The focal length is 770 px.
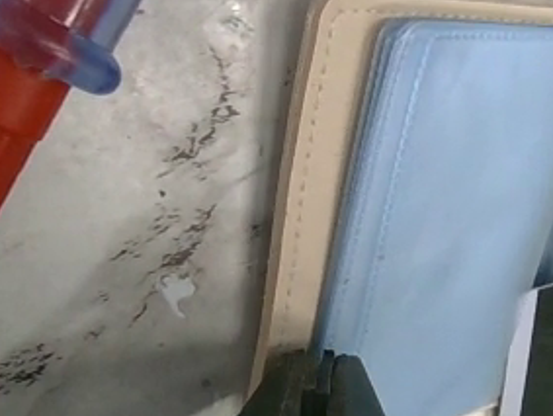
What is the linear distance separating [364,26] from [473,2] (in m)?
0.03

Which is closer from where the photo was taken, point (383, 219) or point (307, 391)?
point (307, 391)

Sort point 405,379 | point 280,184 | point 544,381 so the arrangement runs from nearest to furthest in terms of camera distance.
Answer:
1. point 280,184
2. point 405,379
3. point 544,381

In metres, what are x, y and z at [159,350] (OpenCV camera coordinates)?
(-0.021, 0.026, 0.138)

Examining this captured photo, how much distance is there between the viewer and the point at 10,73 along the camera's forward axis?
0.09 metres

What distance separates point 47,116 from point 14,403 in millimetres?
55

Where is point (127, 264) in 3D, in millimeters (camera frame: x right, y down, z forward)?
(-24, 10, 129)

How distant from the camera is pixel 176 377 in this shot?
0.466 ft

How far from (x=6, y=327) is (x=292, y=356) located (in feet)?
0.16

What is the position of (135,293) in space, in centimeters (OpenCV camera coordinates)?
(-2.3, 1.5, 13.1)

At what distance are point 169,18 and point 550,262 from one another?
4.27 inches

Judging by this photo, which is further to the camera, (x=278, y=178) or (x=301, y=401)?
(x=278, y=178)

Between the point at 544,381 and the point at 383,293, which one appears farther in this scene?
the point at 544,381

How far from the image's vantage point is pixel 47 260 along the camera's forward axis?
12.1cm

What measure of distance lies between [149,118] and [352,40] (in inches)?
1.41

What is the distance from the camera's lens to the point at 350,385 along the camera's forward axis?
4.70 inches

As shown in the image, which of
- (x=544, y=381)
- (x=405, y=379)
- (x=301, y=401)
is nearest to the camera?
(x=301, y=401)

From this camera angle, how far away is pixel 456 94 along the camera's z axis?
5.50 inches

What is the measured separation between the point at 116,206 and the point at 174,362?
0.03m

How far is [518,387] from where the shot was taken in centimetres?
19.4

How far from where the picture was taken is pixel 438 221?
5.94 inches

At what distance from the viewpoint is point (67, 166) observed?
118 millimetres

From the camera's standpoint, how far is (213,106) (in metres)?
0.13
